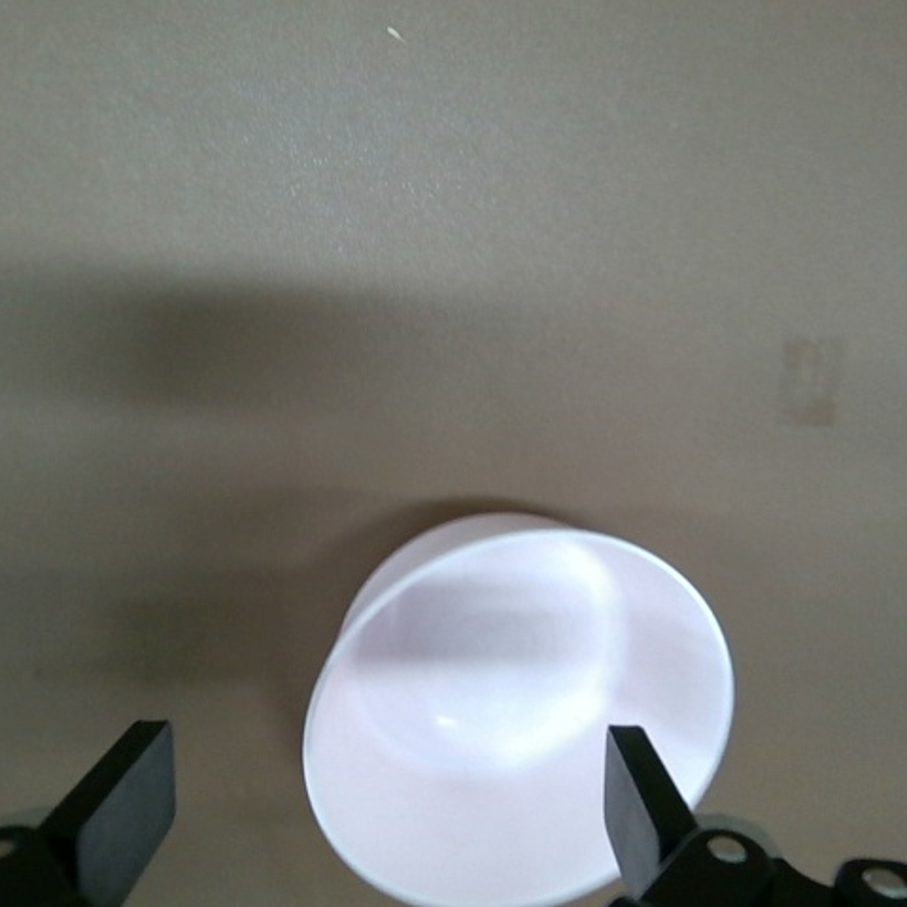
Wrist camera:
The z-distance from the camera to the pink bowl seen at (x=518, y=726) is 25 cm.
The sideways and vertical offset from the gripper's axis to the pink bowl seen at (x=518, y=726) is 4 cm to the right and 3 cm down.
